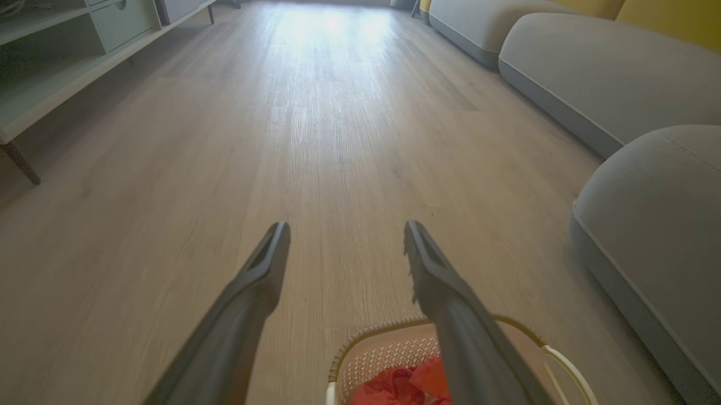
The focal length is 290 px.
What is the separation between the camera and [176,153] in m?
0.893

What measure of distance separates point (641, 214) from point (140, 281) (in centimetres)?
96.0

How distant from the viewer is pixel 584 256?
62.9 cm

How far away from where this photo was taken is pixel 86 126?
3.222ft

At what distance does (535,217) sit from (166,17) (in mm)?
1813

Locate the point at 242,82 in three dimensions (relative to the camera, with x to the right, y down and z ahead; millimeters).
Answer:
(-565, -572, 1334)

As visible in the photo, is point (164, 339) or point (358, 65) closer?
point (164, 339)

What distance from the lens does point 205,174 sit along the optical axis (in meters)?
0.830

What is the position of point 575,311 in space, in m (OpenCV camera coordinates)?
(0.447, 0.228, 0.595)

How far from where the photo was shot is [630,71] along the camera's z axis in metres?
0.883

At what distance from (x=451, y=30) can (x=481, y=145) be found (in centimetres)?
144.1

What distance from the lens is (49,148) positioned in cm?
87.8

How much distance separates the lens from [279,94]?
1.264 metres

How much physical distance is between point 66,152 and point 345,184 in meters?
0.913

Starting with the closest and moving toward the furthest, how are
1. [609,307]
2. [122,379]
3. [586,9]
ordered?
[122,379] < [609,307] < [586,9]

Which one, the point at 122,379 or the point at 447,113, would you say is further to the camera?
the point at 447,113

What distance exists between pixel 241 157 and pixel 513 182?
0.865 meters

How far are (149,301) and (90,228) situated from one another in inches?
11.68

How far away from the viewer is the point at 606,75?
959 mm

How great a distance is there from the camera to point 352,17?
2.563m

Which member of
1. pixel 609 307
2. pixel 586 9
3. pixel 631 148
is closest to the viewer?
pixel 631 148

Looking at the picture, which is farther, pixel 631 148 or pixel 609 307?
pixel 609 307

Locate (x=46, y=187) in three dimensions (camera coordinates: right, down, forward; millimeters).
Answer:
(-883, -40, 749)
